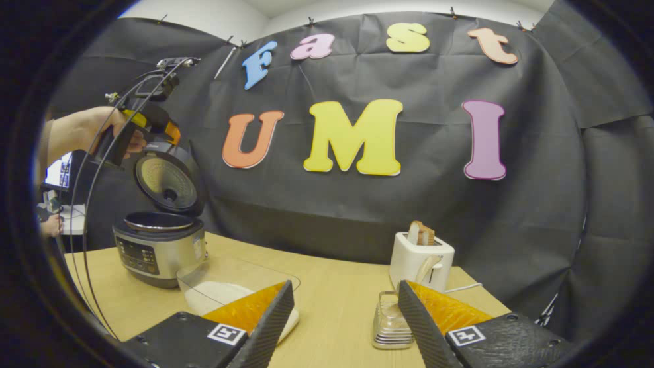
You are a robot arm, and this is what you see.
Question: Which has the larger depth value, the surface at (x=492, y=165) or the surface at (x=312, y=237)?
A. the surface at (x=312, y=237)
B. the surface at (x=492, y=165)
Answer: A

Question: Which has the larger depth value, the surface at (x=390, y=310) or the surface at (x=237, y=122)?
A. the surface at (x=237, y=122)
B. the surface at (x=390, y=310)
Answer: A

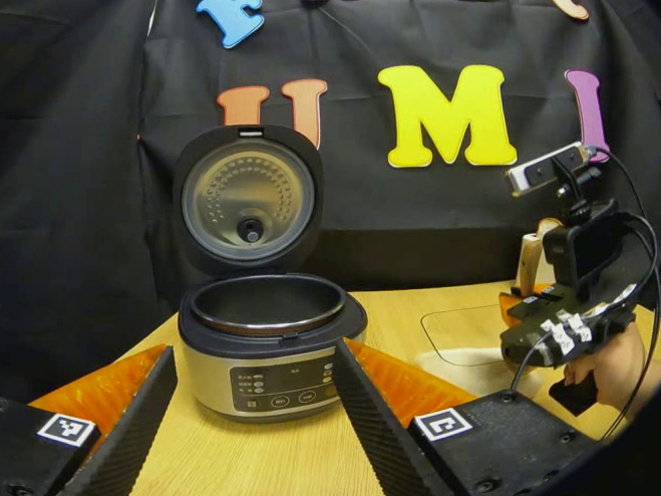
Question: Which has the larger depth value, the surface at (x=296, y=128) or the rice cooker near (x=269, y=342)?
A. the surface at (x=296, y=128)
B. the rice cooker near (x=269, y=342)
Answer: A

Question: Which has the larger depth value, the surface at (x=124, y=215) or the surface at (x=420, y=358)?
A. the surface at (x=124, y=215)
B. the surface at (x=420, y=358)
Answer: A

